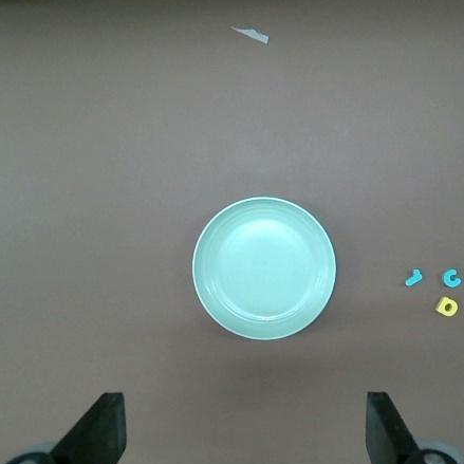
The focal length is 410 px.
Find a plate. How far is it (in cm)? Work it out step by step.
Pixel: (263, 262)
Endpoints: (192, 268), (335, 268)
Size in pixels = 335 − 192 = 143 px
Actual size ≈ 19.6 cm
Depth = focal length × actual size ÷ size in pixels = 410 × 19.6 ÷ 143 = 56.2 cm
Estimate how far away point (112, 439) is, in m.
0.14
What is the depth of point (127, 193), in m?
0.59
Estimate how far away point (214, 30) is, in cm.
57.1
